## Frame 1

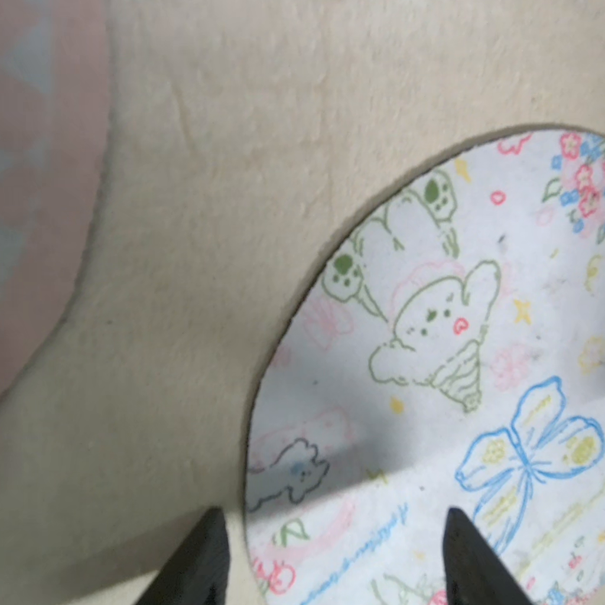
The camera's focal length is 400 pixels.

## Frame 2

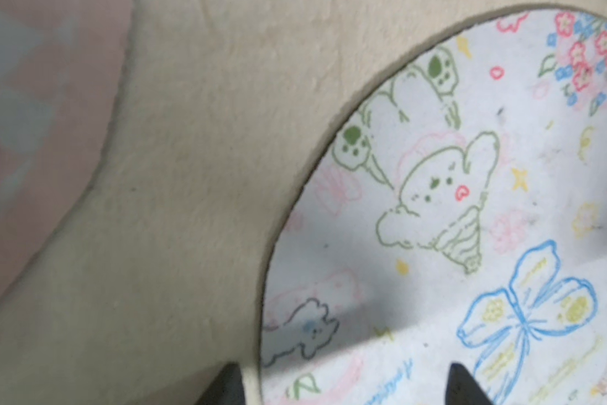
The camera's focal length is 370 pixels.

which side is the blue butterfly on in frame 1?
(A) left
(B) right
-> B
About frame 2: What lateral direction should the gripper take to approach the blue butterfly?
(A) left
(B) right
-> B
